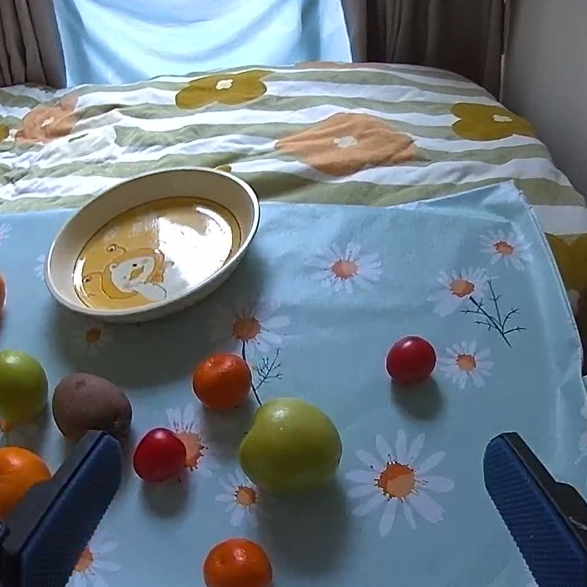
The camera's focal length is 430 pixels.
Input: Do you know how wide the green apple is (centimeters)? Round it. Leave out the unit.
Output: 5
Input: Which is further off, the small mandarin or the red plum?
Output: red plum
